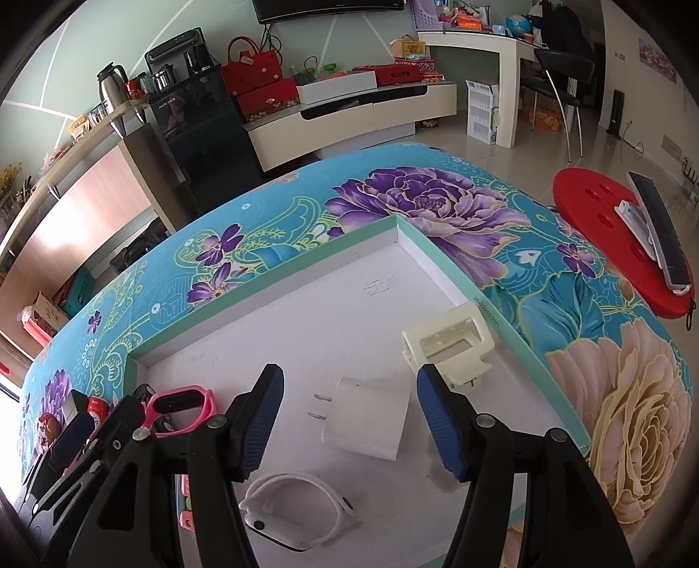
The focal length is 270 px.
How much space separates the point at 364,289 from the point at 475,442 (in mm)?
161

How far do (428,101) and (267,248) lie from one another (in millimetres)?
1578

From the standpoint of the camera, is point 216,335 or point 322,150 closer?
point 216,335

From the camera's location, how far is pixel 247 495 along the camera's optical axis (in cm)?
11.6

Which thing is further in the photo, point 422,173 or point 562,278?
point 422,173

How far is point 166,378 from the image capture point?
0.655 ft

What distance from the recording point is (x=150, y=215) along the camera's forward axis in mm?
1172

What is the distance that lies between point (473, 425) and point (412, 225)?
172 mm

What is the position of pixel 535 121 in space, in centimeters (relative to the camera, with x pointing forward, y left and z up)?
(140.4, -151.9, 145.3)

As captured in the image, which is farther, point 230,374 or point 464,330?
point 230,374

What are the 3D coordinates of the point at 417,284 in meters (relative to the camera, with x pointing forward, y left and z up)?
(0.209, -0.055, 0.013)

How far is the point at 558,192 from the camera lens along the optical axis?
0.857ft

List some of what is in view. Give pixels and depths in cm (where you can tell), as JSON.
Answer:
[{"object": "cream clip", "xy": [450, 344], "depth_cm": 15.5}, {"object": "white charger plug", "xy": [367, 419], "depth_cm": 13.1}, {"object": "white watch", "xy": [297, 511], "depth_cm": 12.5}, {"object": "red stool", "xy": [612, 244]}]

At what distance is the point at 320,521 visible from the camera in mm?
120

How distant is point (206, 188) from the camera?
102.5cm

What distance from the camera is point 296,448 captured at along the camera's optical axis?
15.1 centimetres

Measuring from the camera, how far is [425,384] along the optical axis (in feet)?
0.33

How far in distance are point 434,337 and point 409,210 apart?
163mm
